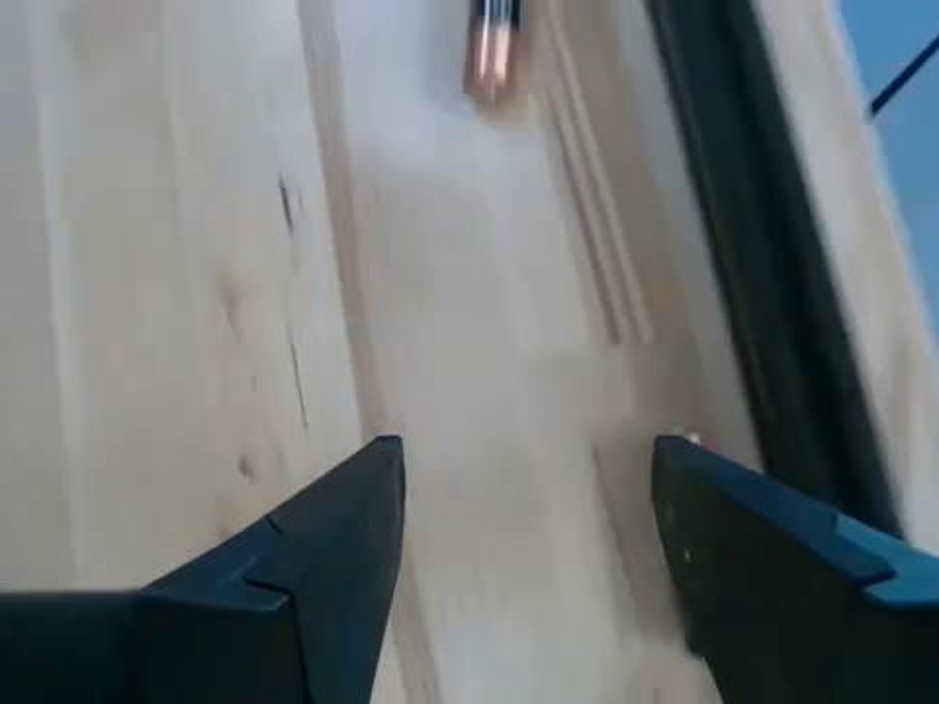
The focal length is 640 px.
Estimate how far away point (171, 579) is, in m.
0.060
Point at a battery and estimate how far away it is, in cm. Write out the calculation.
Position in the image: (491, 47)
Opposite edges: (469, 50), (518, 55)
Apparent size = √((518 - 469)² + (55 - 50)²) = 49 px
Actual size ≈ 1.3 cm
Depth = focal length × actual size / apparent size = 640 × 1.3 / 49 = 17.0 cm
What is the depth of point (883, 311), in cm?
14.4
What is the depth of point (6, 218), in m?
0.191
